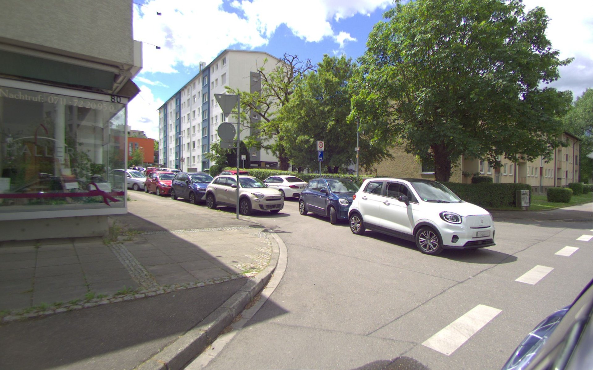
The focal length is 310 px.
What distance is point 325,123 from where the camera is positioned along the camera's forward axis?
76.5 ft

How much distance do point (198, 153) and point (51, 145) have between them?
43041mm

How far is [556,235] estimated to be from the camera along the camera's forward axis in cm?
898

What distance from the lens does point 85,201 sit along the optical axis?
20.7 ft

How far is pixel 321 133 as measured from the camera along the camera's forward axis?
23.7 metres

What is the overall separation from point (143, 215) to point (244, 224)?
10.7ft

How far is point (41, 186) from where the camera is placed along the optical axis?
605 cm

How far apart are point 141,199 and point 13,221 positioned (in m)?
9.61

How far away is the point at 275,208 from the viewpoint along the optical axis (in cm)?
1274

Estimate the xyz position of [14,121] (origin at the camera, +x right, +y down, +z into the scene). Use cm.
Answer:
(-850, -178, 939)

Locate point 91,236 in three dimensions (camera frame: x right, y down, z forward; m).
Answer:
(-4.13, 1.10, 6.29)

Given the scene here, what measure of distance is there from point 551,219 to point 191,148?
51369 millimetres

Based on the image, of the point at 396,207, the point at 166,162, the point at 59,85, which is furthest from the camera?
the point at 166,162

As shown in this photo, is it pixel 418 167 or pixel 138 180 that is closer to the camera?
pixel 138 180

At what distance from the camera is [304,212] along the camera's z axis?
12683 millimetres

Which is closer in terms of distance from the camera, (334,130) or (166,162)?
(334,130)

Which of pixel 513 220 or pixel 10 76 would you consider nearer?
pixel 10 76

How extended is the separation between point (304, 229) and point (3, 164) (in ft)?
30.3

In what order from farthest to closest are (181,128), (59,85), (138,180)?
(181,128) → (138,180) → (59,85)

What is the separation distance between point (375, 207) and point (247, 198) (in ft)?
18.8

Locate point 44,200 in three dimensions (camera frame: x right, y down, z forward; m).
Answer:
(-4.52, 0.33, 5.59)

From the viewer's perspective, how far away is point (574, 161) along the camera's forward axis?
54.2 meters

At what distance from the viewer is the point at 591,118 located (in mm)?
61819
